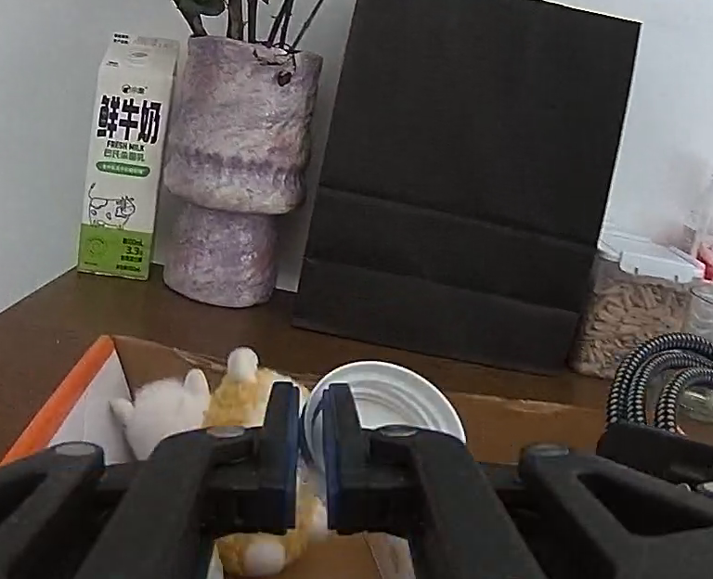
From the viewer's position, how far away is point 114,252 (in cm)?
64.6

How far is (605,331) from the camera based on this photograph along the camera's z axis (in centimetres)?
62.5

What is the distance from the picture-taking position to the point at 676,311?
2.009 feet

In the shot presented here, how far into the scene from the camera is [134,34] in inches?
26.75

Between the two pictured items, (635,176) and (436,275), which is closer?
(436,275)

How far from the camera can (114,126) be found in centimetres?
60.9

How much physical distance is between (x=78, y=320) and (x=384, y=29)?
0.359 meters

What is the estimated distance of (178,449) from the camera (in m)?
0.095

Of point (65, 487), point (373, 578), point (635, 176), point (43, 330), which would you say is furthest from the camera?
point (635, 176)

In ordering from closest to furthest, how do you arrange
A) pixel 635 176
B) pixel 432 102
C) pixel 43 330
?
1. pixel 43 330
2. pixel 432 102
3. pixel 635 176

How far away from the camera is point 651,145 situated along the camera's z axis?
26.66 inches

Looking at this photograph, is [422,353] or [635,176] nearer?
[422,353]

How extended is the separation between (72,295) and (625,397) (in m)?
0.524

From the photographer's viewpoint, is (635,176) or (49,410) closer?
(49,410)

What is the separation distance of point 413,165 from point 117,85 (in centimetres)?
28.3

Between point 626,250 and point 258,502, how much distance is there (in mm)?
588

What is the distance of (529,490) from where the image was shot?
9.2cm

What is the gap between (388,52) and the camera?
22.57 inches

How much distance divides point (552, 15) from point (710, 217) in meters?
0.277

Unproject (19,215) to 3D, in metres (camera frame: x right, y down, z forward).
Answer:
(-0.396, -0.082, 0.746)

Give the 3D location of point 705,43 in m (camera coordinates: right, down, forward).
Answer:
(0.378, -0.254, 0.642)

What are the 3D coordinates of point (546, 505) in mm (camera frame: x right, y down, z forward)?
(25, 29, 87)

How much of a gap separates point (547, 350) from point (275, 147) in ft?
1.005
